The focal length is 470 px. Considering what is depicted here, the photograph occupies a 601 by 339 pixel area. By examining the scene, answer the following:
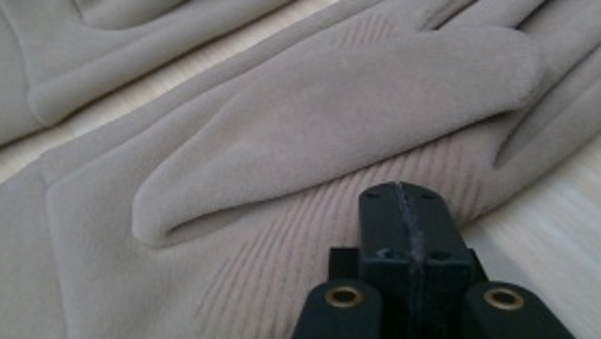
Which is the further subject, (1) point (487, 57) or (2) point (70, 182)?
(2) point (70, 182)

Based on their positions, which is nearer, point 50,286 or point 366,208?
point 366,208

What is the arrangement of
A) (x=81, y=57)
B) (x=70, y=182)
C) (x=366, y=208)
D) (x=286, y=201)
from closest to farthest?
1. (x=366, y=208)
2. (x=286, y=201)
3. (x=70, y=182)
4. (x=81, y=57)

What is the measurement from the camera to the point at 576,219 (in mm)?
111

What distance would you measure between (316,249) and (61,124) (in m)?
0.137

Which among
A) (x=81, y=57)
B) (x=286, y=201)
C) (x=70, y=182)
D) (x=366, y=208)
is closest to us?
(x=366, y=208)

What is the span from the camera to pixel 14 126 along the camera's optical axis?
0.189 metres

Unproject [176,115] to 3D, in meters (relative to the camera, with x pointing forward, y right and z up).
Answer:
(0.154, -0.039, 0.017)

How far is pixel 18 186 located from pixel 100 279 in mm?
69

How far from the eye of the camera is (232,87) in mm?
154

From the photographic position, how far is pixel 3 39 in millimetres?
207

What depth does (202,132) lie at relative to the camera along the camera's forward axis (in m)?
0.135

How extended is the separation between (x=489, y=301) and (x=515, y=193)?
0.047 m

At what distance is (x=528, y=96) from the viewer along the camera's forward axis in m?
0.098

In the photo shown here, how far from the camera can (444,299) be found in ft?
0.232

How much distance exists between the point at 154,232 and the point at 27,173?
0.077m

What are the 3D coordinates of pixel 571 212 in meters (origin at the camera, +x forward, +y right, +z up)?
(0.106, 0.065, -0.010)

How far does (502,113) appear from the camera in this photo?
104 millimetres

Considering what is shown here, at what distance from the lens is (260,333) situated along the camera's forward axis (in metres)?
0.097

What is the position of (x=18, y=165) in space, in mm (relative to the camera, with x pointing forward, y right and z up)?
(187, -105, 1)

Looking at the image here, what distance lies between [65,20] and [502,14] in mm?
172

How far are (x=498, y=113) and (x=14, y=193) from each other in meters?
0.156

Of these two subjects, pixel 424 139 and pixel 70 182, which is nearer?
pixel 424 139
